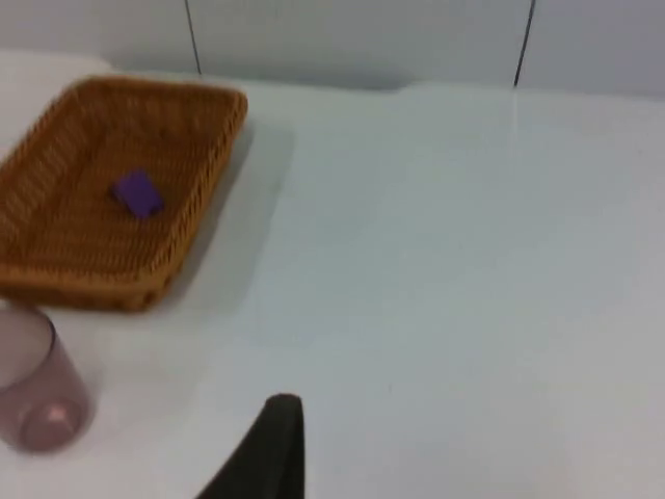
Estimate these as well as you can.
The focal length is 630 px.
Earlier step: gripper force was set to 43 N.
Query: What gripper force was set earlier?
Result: The gripper force was set to 43 N.
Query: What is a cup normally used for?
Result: Holding drinks
Query: Between the basket seen at 105,286 and the spot at 525,36, which is at greater depth?
Result: I think the spot at 525,36.
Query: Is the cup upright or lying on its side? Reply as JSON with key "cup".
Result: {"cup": "upright"}
Query: Looking at this photo, what's the depth of the spot at 107,63? A rough figure will do.
Result: Roughly 0.86 m from the viewpoint.
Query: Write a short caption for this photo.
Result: A brown basket holding a small purple object sits on a white table near a translucent pinkish cup.
Query: How far into the scene is the cup seen at 31,379, counting from the camera? A rough figure will do.
Result: Roughly 0.41 m.
